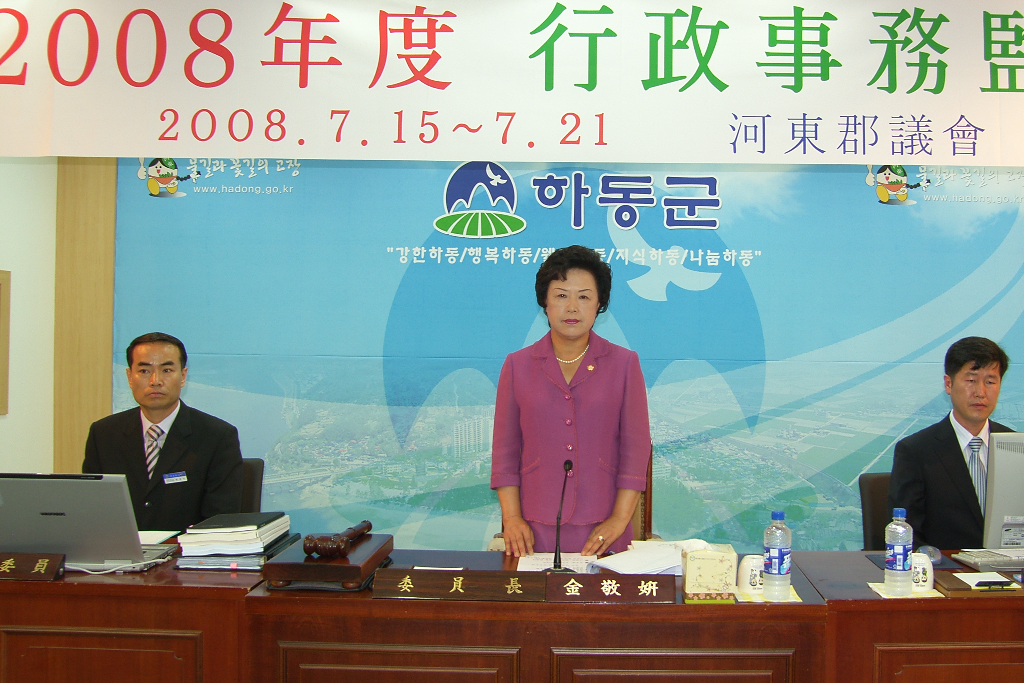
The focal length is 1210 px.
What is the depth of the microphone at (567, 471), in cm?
307.0
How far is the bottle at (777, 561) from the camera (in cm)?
286.0
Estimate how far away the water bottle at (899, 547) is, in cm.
289.0
